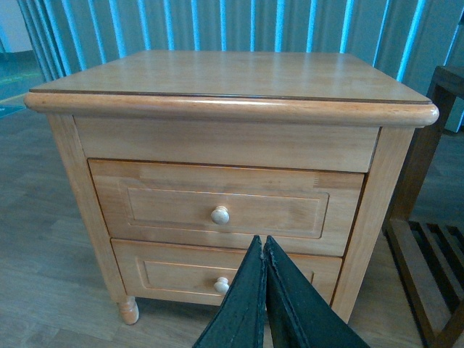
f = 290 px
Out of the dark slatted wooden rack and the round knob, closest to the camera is the round knob.
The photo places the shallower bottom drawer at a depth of 0.50 metres.
